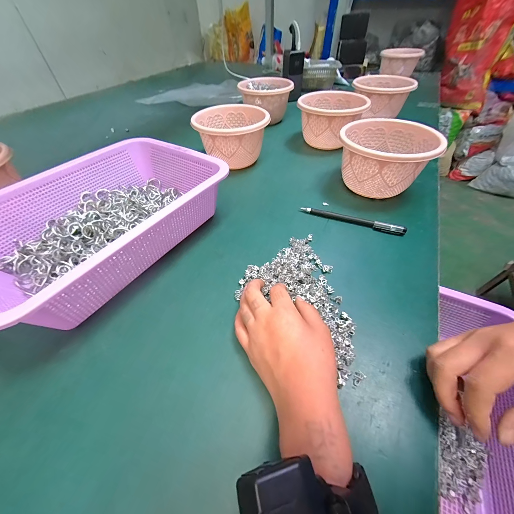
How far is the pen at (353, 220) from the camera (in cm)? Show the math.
Edges: (300, 210), (406, 232)
True span across the line of sight ≈ 16.6 cm
Apparent span = sqrt((406 - 300)^2 + (232 - 210)^2) = 108 px
Focal length ≈ 220 px
Depth = focal length * true span / apparent span = 220 * 16.6 / 108 = 33.8 cm
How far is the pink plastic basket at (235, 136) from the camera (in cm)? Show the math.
Edges: (190, 122), (269, 122)
True span across the line of sight ≈ 16.5 cm
Apparent span = 269 - 190 = 79 px
Depth = focal length * true span / apparent span = 220 * 16.5 / 79 = 45.9 cm
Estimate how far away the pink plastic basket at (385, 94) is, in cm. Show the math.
Edges: (351, 85), (418, 85)
True span across the line of sight ≈ 17.6 cm
Apparent span = 418 - 351 = 67 px
Depth = focal length * true span / apparent span = 220 * 17.6 / 67 = 57.8 cm
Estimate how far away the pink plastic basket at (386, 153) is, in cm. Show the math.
Edges: (342, 152), (445, 151)
True span across the line of sight ≈ 17.4 cm
Apparent span = sqrt((445 - 342)^2 + (152 - 151)^2) = 103 px
Depth = focal length * true span / apparent span = 220 * 17.4 / 103 = 37.2 cm
